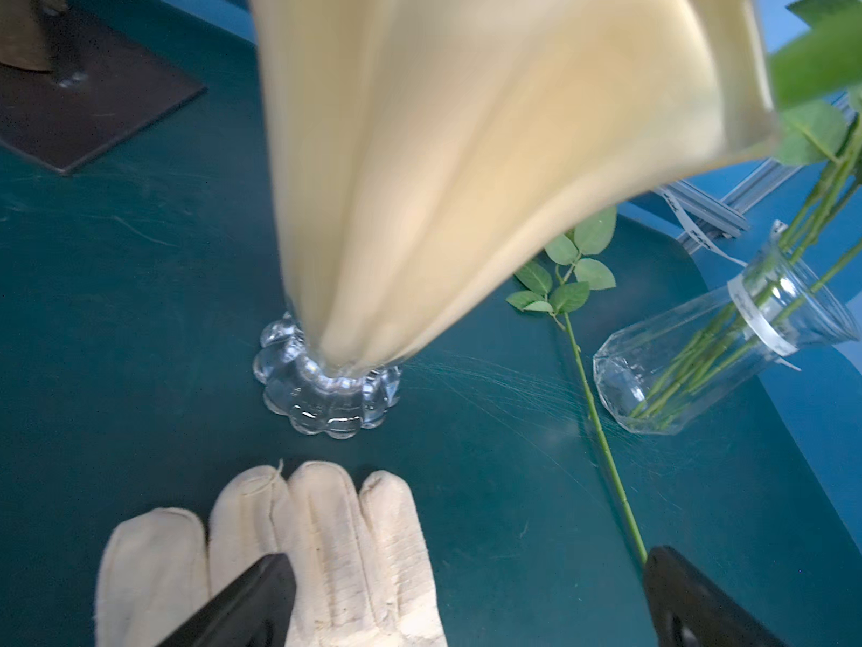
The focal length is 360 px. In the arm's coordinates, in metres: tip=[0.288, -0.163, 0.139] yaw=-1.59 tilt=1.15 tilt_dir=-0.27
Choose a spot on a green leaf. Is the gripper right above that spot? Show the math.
Green leaf: pixel (593, 273)
Going straight down, the gripper lands at: (355, 582)
Offset right in the image ≈ 0.208 m
Offset up in the image ≈ 0.280 m
Image right, in the arm's axes = (cos(yaw), sin(yaw)) = (cos(-1.59), sin(-1.59)) = (-0.019, -1.000)
Image up, in the arm's axes = (-sin(yaw), cos(yaw)) = (1.000, -0.019)
Move = offset right × image right + offset up × image up = 0.208 × (-0.019, -1.000) + 0.280 × (1.000, -0.019) = (0.276, -0.213) m
Target = tip + move = (0.288, -0.163) + (0.276, -0.213) = (0.564, -0.376) m
Distance to move = √(0.276² + (-0.213)²) = 0.349 m
Lined up (within 0.02 m)? 0.349 ≥ 0.02, so no
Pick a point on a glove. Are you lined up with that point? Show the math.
Glove: pixel (349, 537)
Going straight down, the gripper lands at: (355, 582)
Offset right in the image ≈ -0.007 m
Offset up in the image ≈ 0.018 m
Image right, in the arm's axes = (cos(yaw), sin(yaw)) = (cos(-1.59), sin(-1.59)) = (-0.019, -1.000)
Image up, in the arm's axes = (-sin(yaw), cos(yaw)) = (1.000, -0.019)
Move = offset right × image right + offset up × image up = -0.007 × (-0.019, -1.000) + 0.018 × (1.000, -0.019) = (0.018, 0.007) m
Target = tip + move = (0.288, -0.163) + (0.018, 0.007) = (0.306, -0.156) m
Distance to move = √(0.018² + 0.007²) = 0.019 m
Lined up (within 0.02 m)? 0.019 < 0.02, so yes
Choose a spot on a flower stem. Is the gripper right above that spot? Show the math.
Flower stem: pixel (590, 398)
Going straight down, the gripper lands at: (355, 582)
Offset right in the image ≈ 0.196 m
Offset up in the image ≈ 0.145 m
Image right, in the arm's axes = (cos(yaw), sin(yaw)) = (cos(-1.59), sin(-1.59)) = (-0.019, -1.000)
Image up, in the arm's axes = (-sin(yaw), cos(yaw)) = (1.000, -0.019)
Move = offset right × image right + offset up × image up = 0.196 × (-0.019, -1.000) + 0.145 × (1.000, -0.019) = (0.141, -0.199) m
Target = tip + move = (0.288, -0.163) + (0.141, -0.199) = (0.429, -0.362) m
Distance to move = √(0.141² + (-0.199)²) = 0.244 m
Lined up (within 0.02 m)? 0.244 ≥ 0.02, so no
